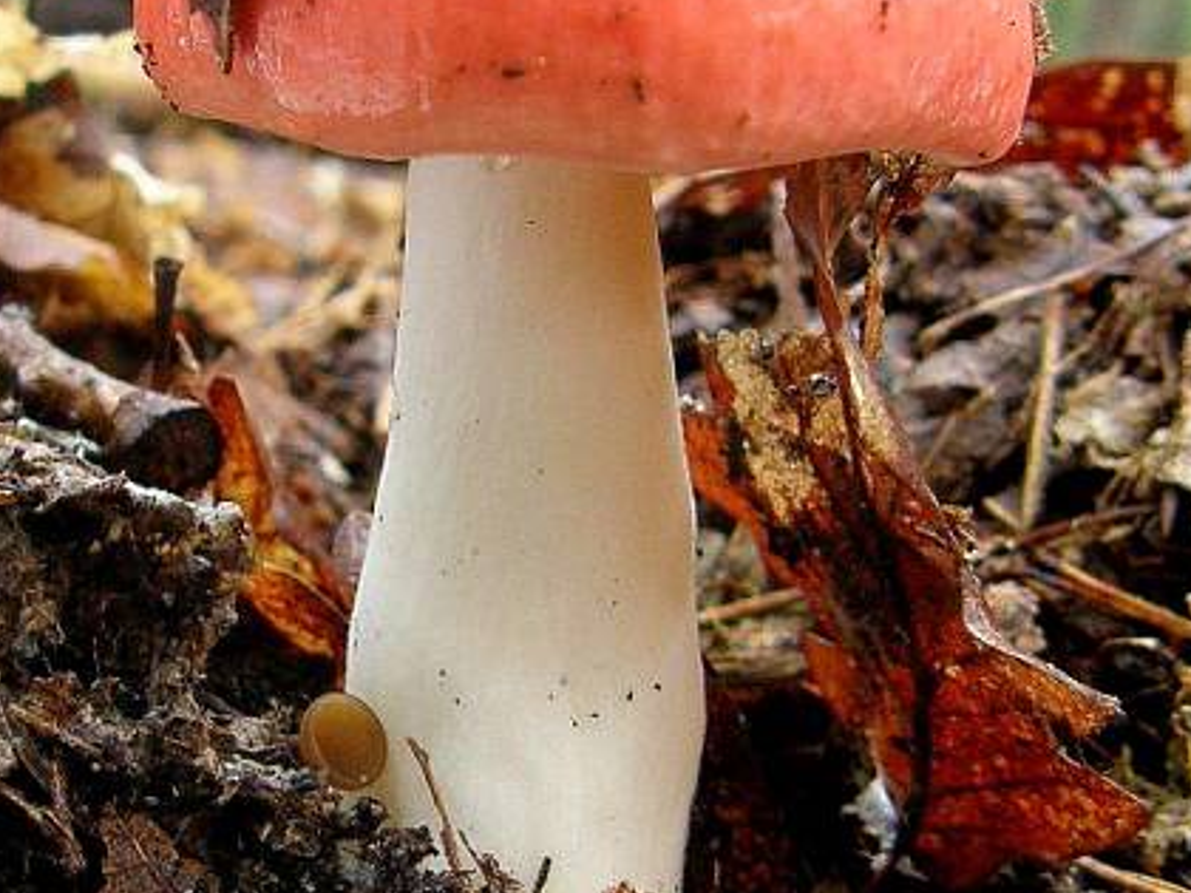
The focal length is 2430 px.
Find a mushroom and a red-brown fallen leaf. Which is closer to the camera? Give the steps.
Mushroom: pixel (534, 145), depth ≈ 13.9 cm
Red-brown fallen leaf: pixel (894, 588), depth ≈ 16.8 cm
Comparison: 13.9 < 16.8
Closer to the camera: mushroom
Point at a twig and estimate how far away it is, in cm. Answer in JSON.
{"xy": [7, 355], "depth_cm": 20.3}
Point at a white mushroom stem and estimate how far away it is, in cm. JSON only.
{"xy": [540, 542], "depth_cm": 16.3}
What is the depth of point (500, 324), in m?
0.161
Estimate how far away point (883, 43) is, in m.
0.139
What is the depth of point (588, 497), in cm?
16.3
